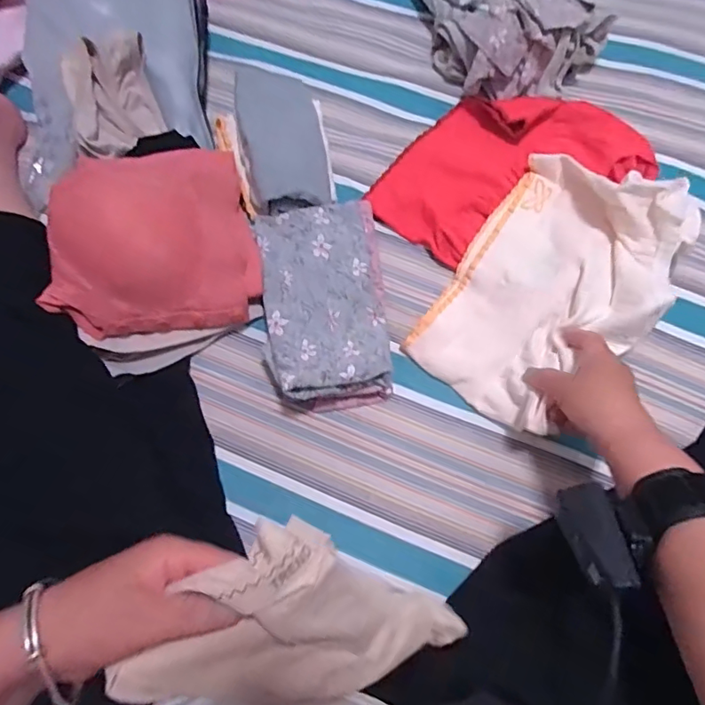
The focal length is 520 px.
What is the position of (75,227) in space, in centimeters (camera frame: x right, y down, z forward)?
(-24.8, -11.2, 46.9)

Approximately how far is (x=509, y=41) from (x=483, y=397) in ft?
1.34

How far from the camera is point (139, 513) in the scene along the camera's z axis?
46.5 centimetres

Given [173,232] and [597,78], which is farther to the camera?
[597,78]

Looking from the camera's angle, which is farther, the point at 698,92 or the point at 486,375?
the point at 698,92

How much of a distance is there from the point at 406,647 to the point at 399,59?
690 millimetres

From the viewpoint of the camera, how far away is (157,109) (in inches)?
23.27

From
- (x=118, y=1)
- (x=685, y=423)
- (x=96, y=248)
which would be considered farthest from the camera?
(x=118, y=1)

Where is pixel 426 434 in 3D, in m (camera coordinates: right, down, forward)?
(0.073, 0.081, 0.516)

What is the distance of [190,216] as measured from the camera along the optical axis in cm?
49.1

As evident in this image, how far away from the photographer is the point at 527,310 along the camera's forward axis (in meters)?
0.52

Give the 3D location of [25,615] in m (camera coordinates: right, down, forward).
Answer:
(-0.172, 0.138, 0.275)

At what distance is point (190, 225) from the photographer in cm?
48.7

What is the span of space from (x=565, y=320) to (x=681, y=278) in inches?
6.56

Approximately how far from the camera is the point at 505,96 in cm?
63.7

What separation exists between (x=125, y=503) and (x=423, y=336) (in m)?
0.32

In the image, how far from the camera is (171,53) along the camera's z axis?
23.48 inches

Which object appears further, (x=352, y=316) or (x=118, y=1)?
(x=118, y=1)

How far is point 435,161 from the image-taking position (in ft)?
1.95

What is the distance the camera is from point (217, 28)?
671 mm

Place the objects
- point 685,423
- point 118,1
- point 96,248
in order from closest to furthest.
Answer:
point 96,248 < point 685,423 < point 118,1

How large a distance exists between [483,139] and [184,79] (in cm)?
35.0

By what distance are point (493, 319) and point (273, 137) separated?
28.8 centimetres
